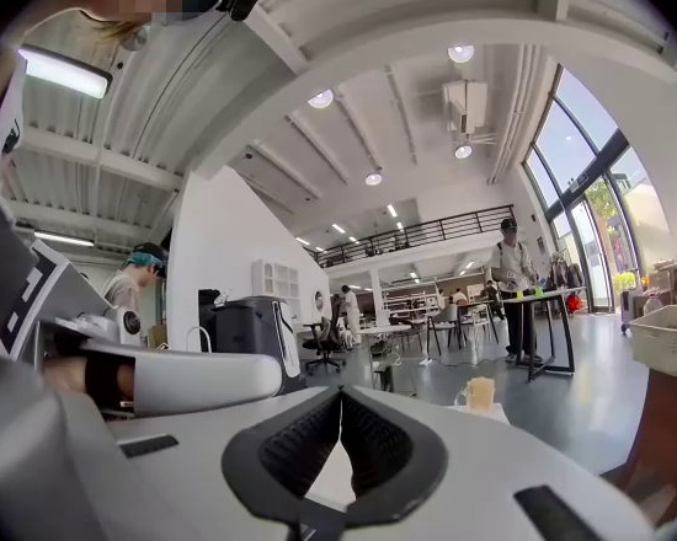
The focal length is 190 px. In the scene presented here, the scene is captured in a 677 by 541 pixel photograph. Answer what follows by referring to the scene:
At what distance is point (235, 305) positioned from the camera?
1.444 metres

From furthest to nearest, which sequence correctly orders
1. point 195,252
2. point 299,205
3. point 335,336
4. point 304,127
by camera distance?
point 299,205 > point 304,127 > point 335,336 > point 195,252

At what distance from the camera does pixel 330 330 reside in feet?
8.332

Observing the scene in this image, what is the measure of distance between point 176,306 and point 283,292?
2.191 m

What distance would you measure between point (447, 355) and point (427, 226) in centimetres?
494.2

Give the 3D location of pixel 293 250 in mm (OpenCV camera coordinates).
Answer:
(-1012, -466, 4156)

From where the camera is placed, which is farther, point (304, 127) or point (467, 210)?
point (467, 210)

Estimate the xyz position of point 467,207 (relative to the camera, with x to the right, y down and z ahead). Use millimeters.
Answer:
(4355, -2250, 5524)

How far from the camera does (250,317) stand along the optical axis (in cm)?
144.1

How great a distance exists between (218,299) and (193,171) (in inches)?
52.40

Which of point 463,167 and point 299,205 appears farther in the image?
point 299,205

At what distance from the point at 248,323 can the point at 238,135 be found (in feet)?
5.213

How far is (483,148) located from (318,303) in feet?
23.716

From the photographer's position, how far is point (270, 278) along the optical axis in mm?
3142

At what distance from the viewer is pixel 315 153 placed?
18.636 feet

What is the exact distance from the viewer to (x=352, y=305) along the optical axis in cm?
472.4

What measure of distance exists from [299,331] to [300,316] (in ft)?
2.281

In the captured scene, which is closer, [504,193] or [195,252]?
[195,252]

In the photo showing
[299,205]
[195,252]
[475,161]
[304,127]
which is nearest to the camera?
[195,252]

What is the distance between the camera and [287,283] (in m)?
3.545

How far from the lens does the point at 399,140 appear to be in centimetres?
525.6

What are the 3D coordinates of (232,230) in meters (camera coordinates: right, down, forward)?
(-1.714, -0.672, 2.781)

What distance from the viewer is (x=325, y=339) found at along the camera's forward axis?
2.501m
